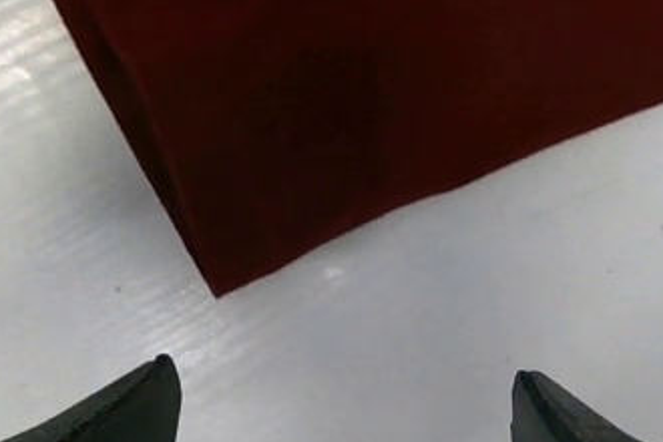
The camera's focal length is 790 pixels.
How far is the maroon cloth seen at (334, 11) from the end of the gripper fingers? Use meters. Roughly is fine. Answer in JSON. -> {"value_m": 0.11}
